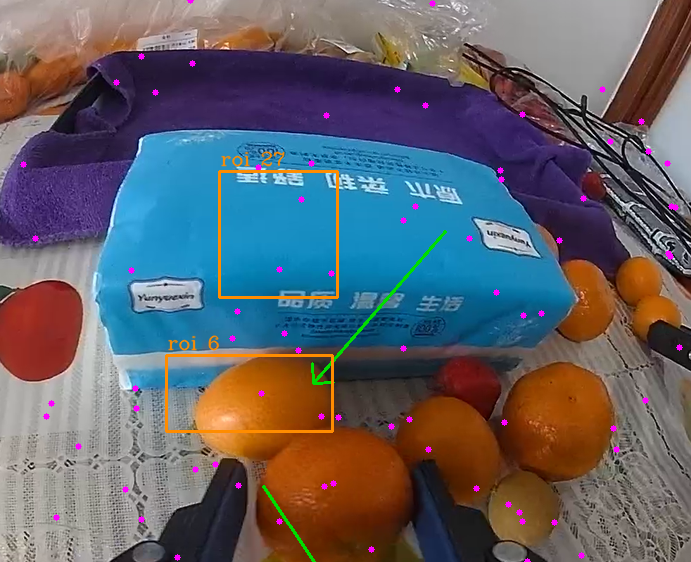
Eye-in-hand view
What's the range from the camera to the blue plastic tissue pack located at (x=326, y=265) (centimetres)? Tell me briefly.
Roughly 11.5 cm from the viewpoint.
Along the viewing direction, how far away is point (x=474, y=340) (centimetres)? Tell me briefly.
14.6 cm, roughly.
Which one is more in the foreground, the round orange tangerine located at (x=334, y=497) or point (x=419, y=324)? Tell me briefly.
Closer: the round orange tangerine located at (x=334, y=497)
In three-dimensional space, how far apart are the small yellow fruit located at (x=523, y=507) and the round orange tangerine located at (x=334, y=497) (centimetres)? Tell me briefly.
About 6.9 cm apart.
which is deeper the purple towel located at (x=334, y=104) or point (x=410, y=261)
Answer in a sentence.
The purple towel located at (x=334, y=104) is deeper.
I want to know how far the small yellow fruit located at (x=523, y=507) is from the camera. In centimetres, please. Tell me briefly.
Maybe 11.6 cm.
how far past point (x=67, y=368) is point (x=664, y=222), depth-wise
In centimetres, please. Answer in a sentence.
It's 20.7 cm deeper.
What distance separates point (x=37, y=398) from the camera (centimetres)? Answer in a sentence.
It's 12.2 cm away.
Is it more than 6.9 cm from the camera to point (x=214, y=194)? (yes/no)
yes
